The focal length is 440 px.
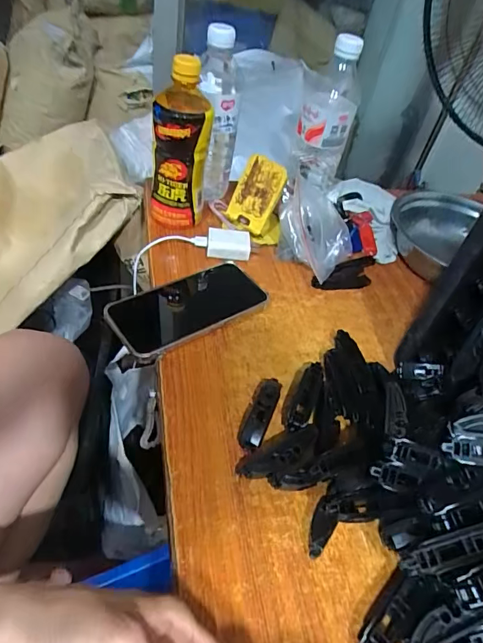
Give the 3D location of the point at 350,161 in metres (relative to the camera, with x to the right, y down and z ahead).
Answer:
(0.462, -0.679, 1.856)

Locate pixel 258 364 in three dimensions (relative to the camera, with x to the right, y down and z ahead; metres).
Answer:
(0.018, 0.044, 0.445)

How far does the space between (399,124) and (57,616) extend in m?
1.751

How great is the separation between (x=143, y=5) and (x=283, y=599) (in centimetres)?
181.0

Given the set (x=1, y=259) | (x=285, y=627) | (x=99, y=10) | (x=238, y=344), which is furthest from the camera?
(x=99, y=10)

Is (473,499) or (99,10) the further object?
(99,10)

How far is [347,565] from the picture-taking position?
322mm

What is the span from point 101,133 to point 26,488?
0.585 meters

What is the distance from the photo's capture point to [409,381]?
16.47 inches

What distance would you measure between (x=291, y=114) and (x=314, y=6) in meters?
0.723

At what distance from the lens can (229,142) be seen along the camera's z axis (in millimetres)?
589

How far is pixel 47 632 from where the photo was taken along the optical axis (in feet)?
0.712

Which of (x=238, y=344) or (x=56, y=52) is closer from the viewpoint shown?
(x=238, y=344)

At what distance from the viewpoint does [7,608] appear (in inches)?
9.10

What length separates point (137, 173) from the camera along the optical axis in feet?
2.904

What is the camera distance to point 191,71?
45.6cm

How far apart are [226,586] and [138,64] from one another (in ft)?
4.237

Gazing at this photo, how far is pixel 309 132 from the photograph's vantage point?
22.66 inches

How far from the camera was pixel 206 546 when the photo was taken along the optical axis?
12.42 inches

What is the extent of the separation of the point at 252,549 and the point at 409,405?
0.634 ft

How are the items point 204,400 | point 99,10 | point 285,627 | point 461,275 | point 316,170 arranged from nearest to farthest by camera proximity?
point 285,627 → point 461,275 → point 204,400 → point 316,170 → point 99,10

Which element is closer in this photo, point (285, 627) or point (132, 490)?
point (285, 627)

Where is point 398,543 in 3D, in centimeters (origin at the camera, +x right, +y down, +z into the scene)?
(11.0, 15.7, 30.9)
